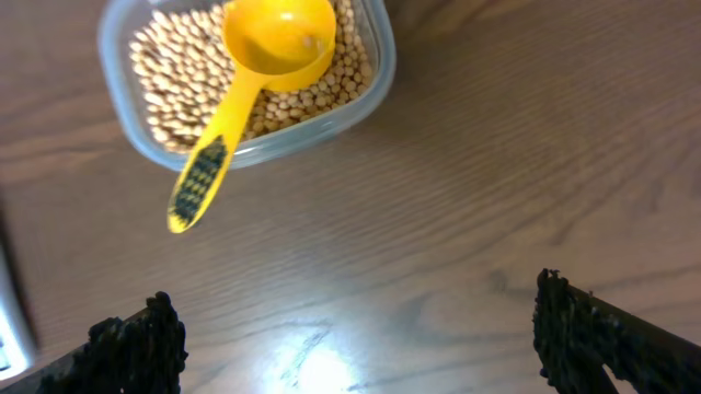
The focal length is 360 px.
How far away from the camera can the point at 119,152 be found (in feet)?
0.89

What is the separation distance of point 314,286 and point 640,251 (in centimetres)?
24.2

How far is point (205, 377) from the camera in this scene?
264 mm

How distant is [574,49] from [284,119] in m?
0.23

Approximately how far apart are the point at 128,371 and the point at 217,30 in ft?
0.71

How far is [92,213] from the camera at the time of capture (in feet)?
0.88

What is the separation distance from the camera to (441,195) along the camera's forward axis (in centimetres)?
26.4

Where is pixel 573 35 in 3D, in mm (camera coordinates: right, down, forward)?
(172, -122, 268)

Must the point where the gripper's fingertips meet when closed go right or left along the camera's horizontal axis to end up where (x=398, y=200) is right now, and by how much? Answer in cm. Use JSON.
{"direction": "right", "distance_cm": 3.8}

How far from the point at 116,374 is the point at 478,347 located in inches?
9.75

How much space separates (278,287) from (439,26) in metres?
0.23

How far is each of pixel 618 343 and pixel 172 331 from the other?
0.10 m

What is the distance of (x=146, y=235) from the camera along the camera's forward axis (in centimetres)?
26.8

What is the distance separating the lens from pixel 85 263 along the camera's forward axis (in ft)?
0.88

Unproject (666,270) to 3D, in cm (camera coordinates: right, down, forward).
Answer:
(23.5, 5.6, 25.9)

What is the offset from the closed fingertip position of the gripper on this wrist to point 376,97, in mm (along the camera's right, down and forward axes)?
(16, -89, 104)

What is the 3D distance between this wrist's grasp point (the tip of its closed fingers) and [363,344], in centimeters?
18.3

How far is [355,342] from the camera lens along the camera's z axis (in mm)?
262

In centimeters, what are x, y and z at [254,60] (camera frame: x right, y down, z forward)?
(-5.4, -7.9, 20.8)

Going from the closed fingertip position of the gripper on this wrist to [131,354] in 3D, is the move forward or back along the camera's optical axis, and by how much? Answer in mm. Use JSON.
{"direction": "back", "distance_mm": 17}

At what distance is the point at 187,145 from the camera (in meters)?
0.21

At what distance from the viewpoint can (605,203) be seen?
10.31 inches
